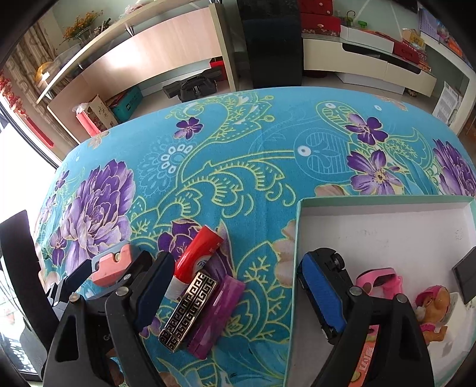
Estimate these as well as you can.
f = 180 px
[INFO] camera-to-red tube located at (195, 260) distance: 0.14 m
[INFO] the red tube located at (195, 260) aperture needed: 0.02 m
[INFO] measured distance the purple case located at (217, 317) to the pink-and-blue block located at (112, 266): 0.12 m
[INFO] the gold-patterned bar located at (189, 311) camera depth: 0.13 m
